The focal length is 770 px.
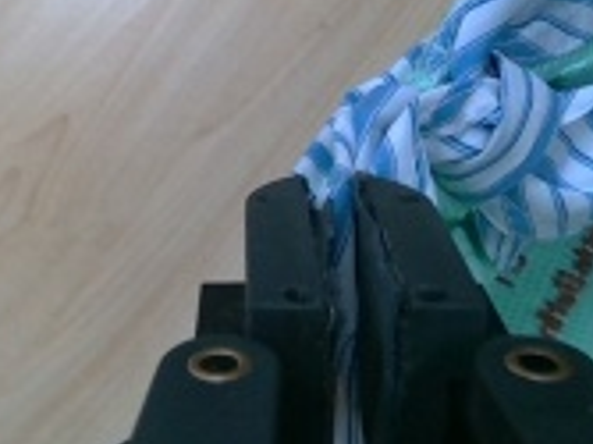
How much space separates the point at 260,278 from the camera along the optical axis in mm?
82

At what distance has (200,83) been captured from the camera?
0.264 metres

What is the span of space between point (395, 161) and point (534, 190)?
36mm

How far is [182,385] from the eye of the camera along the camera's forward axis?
6.9 centimetres

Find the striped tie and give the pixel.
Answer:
(495, 129)

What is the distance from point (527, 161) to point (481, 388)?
0.066 metres

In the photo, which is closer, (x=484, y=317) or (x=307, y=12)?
(x=484, y=317)

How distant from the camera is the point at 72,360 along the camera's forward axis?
8.88 inches

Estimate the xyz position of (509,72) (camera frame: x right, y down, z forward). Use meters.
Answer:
(0.034, -0.024, 0.124)

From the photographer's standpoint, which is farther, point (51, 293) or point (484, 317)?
point (51, 293)

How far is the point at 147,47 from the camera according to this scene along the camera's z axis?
10.84 inches

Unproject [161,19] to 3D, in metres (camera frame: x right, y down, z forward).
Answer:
(-0.050, -0.075, 0.280)

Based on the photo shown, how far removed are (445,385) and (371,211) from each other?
0.024m

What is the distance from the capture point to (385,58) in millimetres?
257

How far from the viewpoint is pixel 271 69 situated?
0.262 metres

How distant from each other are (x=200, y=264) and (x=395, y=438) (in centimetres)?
15.9

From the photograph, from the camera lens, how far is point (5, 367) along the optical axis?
0.747 ft

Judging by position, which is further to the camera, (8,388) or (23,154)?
(23,154)
